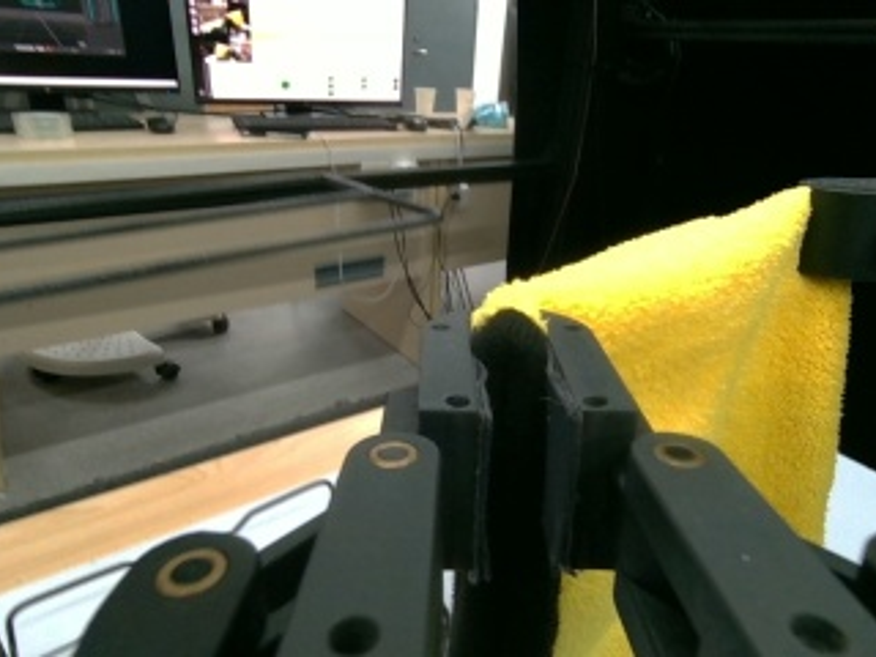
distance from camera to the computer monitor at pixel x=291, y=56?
166.1cm
